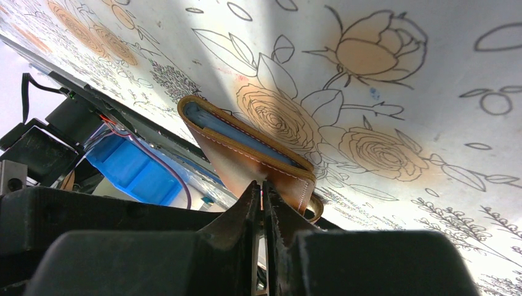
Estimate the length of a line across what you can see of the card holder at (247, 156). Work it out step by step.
Real size ≈ 9.0 cm
Edges: (189, 130), (322, 206)
Size in pixels = sqrt((322 - 189)^2 + (206 - 130)^2) = 153 px
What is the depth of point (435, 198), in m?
0.086
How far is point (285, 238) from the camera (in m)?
0.070
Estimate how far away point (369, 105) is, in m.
0.068
